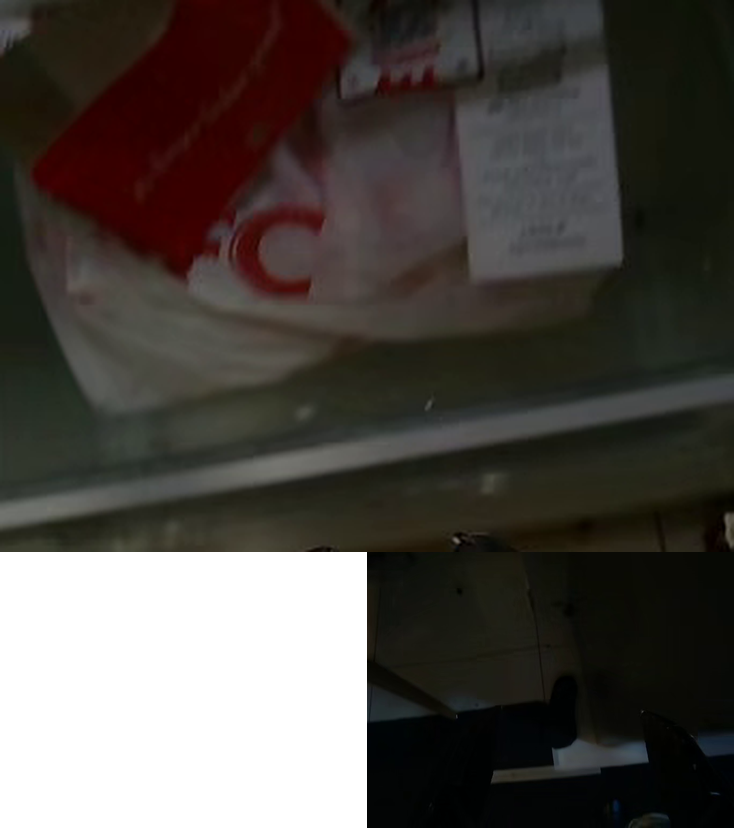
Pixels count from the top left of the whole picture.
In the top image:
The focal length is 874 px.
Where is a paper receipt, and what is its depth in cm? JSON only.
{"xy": [537, 162], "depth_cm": 21.9}
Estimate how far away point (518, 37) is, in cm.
22.2
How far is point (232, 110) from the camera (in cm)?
21.8
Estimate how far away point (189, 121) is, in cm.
21.3
